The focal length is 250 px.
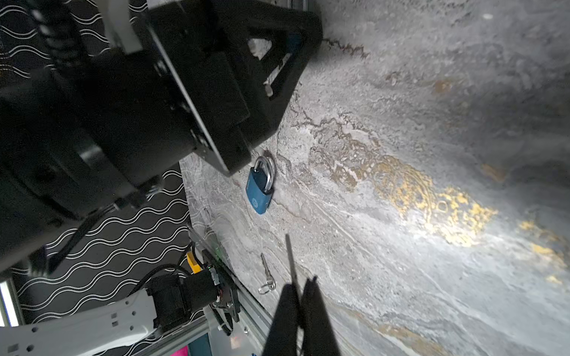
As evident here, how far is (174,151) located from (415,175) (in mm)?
119

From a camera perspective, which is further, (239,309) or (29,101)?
(239,309)

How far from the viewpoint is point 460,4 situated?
9.0cm

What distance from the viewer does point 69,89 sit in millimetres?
95

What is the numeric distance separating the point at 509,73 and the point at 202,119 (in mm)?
115

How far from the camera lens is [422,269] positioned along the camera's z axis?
13.5 centimetres

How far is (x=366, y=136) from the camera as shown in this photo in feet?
0.478

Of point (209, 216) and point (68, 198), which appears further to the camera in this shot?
point (209, 216)

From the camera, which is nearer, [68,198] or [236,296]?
[68,198]

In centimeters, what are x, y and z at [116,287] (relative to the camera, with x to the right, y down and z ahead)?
(-44.5, 26.9, 72.5)

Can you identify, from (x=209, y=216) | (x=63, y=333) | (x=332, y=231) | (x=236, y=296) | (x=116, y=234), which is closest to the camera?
(x=332, y=231)

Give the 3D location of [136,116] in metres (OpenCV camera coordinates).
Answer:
(-0.060, -0.024, 0.104)

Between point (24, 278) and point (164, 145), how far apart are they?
0.775 m

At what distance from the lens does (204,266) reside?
59.5 cm

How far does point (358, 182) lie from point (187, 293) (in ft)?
1.502

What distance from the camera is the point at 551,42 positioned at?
0.073 meters

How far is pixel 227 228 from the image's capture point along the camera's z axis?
44.4cm

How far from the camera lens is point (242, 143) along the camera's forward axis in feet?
0.355

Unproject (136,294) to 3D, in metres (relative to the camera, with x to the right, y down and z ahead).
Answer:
(-0.235, 0.173, 0.435)

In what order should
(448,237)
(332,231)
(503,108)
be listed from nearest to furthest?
(503,108) → (448,237) → (332,231)

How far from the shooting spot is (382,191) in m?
0.146

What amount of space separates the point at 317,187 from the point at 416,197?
0.274ft

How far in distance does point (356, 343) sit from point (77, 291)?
755mm
